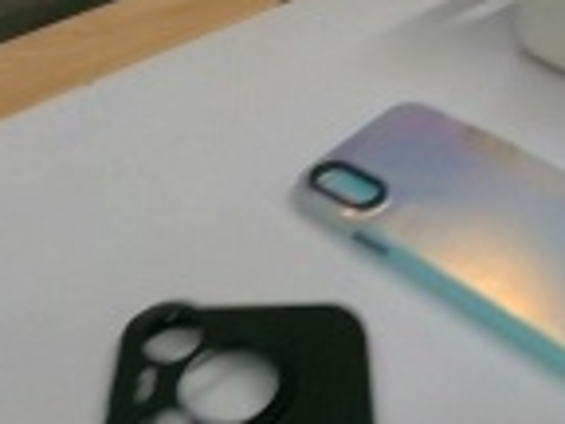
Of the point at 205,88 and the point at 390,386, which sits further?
the point at 205,88

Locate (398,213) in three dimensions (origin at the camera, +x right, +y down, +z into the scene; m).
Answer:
(0.042, 0.001, 0.309)

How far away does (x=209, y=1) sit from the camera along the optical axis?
0.483 metres

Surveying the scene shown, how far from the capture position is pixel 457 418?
0.819 ft

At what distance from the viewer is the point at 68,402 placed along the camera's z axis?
0.852ft

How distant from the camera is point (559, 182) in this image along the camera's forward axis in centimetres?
31.6

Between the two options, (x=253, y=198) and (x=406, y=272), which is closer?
(x=406, y=272)

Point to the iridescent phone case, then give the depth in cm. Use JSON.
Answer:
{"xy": [519, 245], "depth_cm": 29.6}

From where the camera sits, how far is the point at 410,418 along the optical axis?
25.1cm

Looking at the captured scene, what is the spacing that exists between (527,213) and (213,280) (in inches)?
4.52

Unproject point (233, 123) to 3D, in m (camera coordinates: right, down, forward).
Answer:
(-0.020, -0.038, 0.361)

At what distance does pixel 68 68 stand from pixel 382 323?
24.1 cm

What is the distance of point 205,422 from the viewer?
0.793 feet

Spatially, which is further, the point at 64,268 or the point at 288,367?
the point at 64,268

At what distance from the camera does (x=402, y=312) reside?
0.281 meters

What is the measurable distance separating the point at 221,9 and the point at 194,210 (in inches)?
7.48

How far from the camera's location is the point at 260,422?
239 millimetres

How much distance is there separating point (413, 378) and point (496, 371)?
0.084 ft
